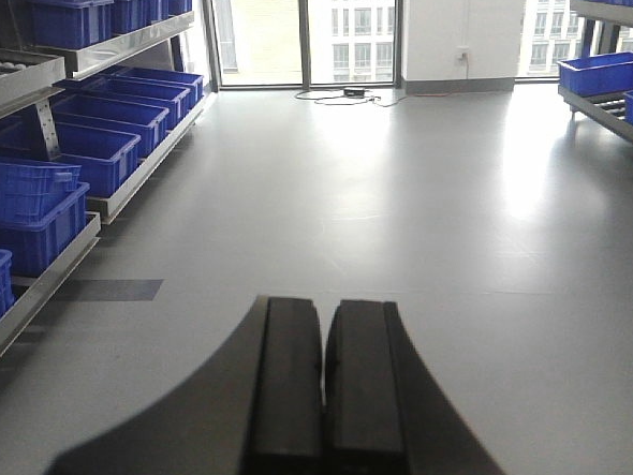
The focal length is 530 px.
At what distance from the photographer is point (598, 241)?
6.695 feet

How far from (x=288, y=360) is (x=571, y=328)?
5.564 feet

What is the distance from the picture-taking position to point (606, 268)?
187.5cm

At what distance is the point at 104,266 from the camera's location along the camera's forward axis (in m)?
1.97

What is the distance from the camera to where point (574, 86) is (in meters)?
3.19

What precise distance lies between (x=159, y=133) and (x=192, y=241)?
0.73 m

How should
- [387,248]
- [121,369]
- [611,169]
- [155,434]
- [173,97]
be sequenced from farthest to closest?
[173,97] > [611,169] > [387,248] > [121,369] > [155,434]

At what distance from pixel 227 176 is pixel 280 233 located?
2.521ft

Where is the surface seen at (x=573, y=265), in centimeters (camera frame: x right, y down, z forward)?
(91.6, 9.8, 190.4)

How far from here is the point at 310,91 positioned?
15.041 feet

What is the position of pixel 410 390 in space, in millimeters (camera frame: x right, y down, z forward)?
(16, 27, 93)

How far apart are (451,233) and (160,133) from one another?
1.47 m

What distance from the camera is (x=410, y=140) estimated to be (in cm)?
324.6

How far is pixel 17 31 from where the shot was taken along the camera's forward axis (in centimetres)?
170.4

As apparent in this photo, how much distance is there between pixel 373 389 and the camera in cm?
9.2

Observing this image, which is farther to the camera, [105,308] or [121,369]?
[105,308]

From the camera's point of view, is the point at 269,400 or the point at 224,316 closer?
the point at 269,400

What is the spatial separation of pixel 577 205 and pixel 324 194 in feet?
3.69

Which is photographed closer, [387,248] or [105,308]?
[105,308]

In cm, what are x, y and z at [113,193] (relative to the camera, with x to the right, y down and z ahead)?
(-78.2, -17.0, 202.5)

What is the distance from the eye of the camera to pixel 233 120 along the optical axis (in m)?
3.83

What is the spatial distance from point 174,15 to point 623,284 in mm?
2684

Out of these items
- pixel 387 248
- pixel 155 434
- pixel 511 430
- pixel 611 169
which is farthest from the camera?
pixel 611 169
